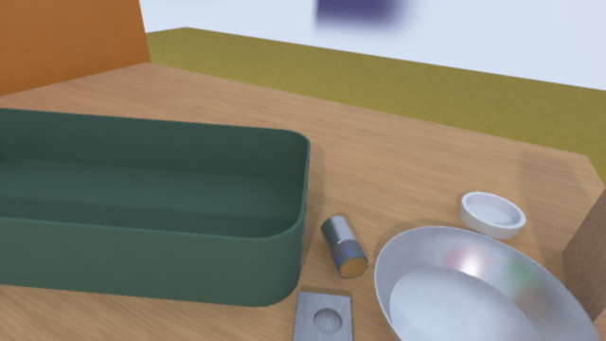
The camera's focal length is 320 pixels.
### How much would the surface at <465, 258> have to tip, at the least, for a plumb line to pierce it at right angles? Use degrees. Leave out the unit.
60

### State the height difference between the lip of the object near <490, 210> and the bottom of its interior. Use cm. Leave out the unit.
1.2

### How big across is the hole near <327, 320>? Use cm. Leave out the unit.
2.0

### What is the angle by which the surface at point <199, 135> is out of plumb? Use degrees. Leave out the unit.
0

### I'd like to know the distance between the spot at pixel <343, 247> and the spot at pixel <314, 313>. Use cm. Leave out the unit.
5.7

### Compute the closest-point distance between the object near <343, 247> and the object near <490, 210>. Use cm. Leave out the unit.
12.8

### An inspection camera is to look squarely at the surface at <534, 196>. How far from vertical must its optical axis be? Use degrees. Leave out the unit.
0

